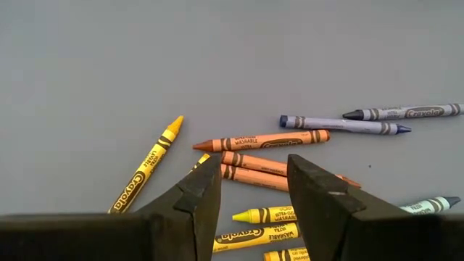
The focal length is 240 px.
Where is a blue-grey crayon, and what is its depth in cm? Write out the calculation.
Pixel: (291, 122)
Endpoints: (280, 121), (410, 130)
Apparent span = √((410 − 280)² + (130 − 121)²) = 130 px
True span ≈ 9.3 cm
Distance from the camera = focal length × true span ÷ apparent span = 240 × 9.3 ÷ 130 = 17.2 cm
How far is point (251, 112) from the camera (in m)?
0.169
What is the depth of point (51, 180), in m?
0.149
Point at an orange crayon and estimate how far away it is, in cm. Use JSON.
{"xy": [234, 159], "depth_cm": 15.1}
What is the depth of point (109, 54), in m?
0.181
